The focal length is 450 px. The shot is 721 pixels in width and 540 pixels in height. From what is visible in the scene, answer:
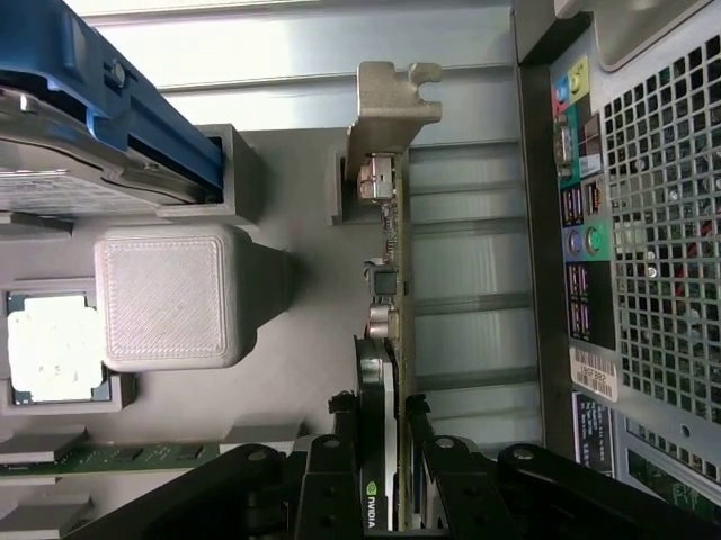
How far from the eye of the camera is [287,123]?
0.228 meters

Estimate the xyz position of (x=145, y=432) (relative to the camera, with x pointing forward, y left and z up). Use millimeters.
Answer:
(224, 109, -80)

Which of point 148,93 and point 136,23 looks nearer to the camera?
point 148,93

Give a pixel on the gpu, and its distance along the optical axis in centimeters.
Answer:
[391,281], 15.3 centimeters

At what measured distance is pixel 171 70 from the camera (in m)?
0.227

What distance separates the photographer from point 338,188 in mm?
184

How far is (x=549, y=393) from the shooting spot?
217 millimetres

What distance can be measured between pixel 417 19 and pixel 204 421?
23.4cm

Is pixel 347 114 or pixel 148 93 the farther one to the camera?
pixel 347 114

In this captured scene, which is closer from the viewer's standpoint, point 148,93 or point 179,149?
point 148,93

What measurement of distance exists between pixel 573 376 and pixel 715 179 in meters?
0.117

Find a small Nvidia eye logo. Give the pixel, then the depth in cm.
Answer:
(372,492), 13.8 cm

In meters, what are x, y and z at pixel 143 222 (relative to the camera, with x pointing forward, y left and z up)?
(0.221, 0.108, 0.027)

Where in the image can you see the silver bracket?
(383, 111)

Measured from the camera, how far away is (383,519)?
13.7cm

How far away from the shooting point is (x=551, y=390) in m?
0.217

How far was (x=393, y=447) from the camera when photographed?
139 mm

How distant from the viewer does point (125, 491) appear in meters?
0.225

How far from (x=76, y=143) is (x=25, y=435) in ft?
0.635

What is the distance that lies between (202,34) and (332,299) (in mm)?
153
